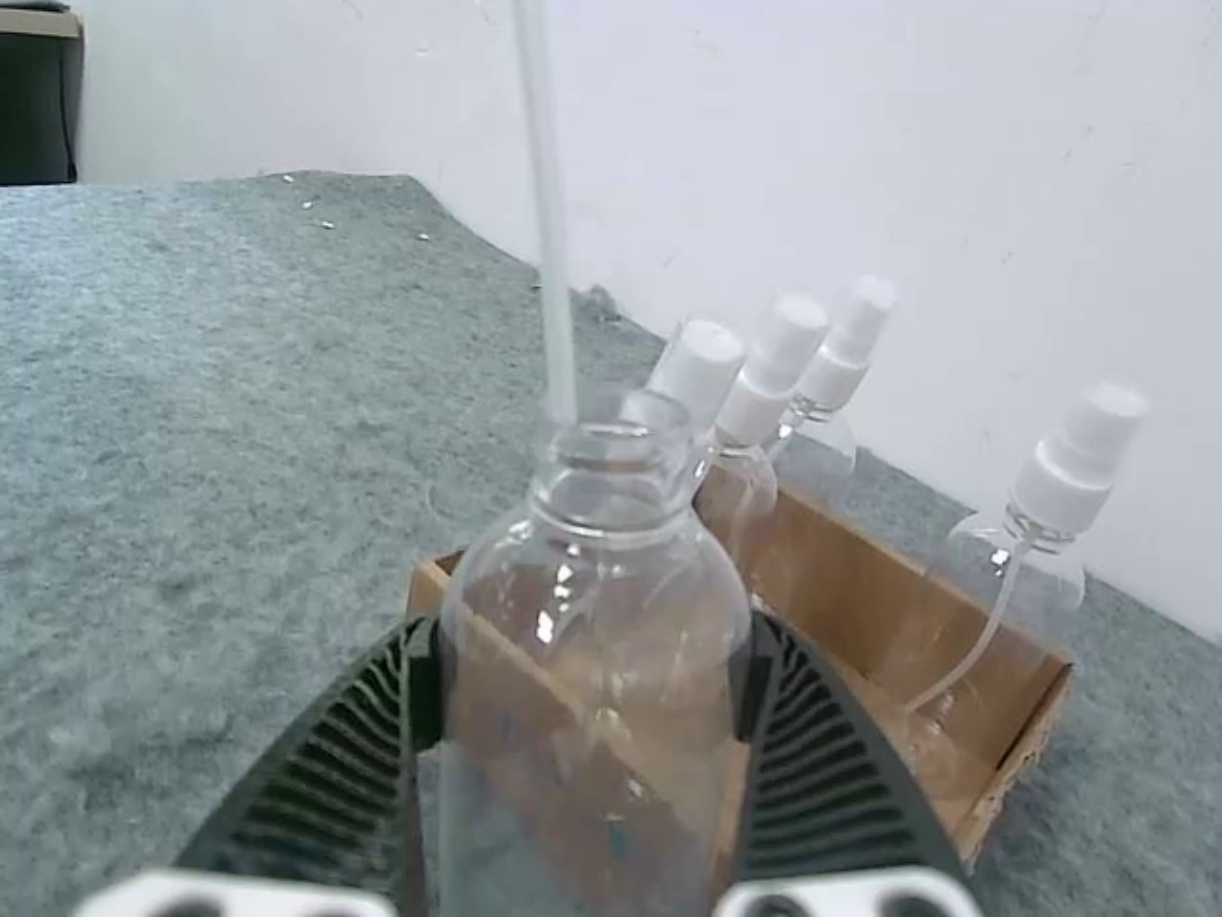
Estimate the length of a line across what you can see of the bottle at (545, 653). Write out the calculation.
Physical span: about 4.1 cm
Endpoints: (440, 653), (737, 653)
Apparent span = 737 - 440 = 297 px
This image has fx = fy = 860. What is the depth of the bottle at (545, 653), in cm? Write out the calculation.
Depth = focal length * physical span / apparent span = 860 * 4.1 / 297 = 11.9 cm
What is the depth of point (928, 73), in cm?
43.9
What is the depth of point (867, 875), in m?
0.08
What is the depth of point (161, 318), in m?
0.45
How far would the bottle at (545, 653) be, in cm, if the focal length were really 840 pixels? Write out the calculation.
Depth = focal length * physical span / apparent span = 840 * 4.1 / 297 = 11.6 cm
